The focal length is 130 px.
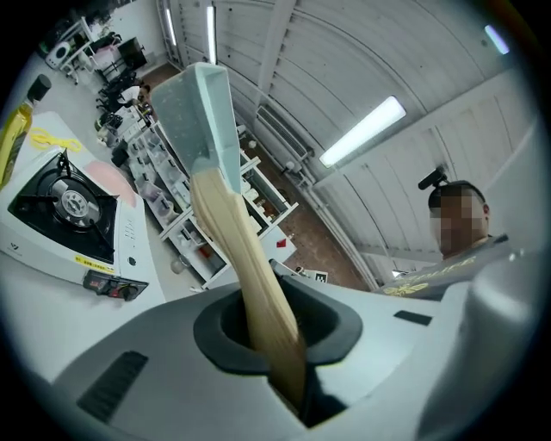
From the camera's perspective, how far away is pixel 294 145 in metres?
2.14

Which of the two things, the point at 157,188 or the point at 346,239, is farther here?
the point at 346,239

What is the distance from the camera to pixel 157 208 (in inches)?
61.10

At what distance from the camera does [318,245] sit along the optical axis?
9.602ft

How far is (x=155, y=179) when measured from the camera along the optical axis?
166.8 centimetres

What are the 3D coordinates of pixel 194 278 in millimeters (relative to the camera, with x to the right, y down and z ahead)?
(-1229, 931, 1694)

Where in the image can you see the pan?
[202, 113]

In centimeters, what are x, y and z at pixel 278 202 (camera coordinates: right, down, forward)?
(6.7, -26.6, 229.4)

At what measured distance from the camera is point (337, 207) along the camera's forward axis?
9.184 feet

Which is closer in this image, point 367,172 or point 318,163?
point 367,172

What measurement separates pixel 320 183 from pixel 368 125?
58.70 inches

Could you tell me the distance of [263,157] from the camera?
2.75 meters

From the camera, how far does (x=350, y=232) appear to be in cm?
304.5

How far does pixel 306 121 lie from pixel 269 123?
703 millimetres

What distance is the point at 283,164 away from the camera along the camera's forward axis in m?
2.71

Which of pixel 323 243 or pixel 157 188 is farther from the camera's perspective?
pixel 323 243

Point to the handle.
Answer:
[254, 276]

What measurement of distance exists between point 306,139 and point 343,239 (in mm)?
2248

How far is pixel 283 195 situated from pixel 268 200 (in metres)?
0.52
